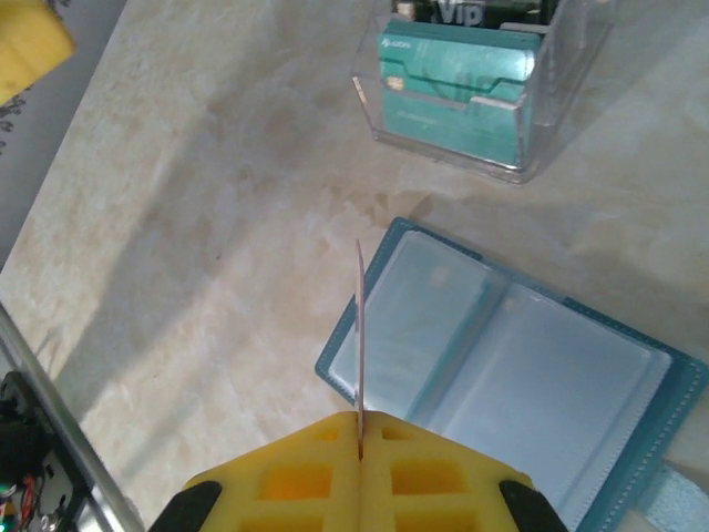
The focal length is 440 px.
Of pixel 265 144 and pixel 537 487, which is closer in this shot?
pixel 537 487

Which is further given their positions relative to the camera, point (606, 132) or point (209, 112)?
point (209, 112)

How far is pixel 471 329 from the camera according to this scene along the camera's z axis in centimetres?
21.0

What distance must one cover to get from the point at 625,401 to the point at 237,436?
222 mm

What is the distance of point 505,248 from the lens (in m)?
0.219

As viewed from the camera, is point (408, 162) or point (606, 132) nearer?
point (606, 132)

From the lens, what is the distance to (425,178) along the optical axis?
0.254 m

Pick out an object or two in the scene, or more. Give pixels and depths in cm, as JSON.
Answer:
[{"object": "card holder", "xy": [522, 377], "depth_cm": 19.3}]

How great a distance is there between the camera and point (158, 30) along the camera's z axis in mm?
483

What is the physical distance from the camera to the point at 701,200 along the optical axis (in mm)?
180

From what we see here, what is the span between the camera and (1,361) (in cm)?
49.6

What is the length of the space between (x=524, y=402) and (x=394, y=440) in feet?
0.443

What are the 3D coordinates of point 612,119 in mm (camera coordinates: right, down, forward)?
(123, -72, 206)

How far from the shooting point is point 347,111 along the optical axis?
0.983 feet

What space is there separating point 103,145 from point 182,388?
0.323 meters

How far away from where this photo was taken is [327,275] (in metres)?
0.276

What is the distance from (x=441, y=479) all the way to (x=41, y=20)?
17.0 cm

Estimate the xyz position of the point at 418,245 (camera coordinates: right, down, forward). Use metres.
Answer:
(0.034, -0.014, 0.236)
